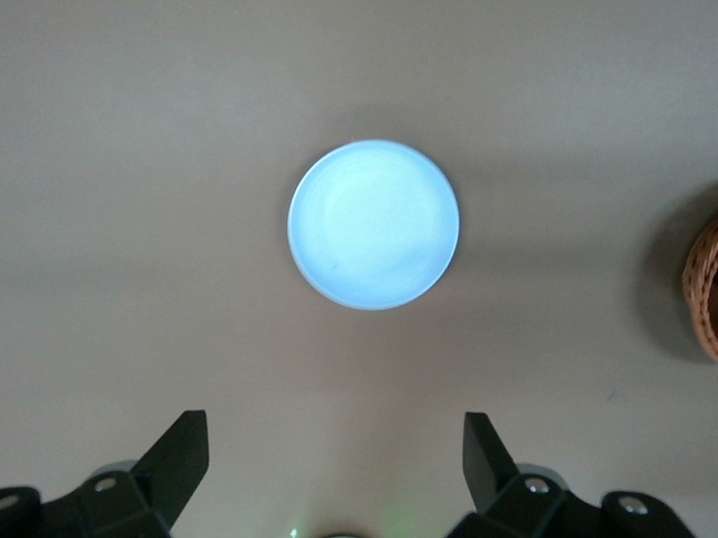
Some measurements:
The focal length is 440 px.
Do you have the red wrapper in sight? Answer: No
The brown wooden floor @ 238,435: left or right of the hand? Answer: Brown wooden floor not visible
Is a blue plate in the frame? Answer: Yes
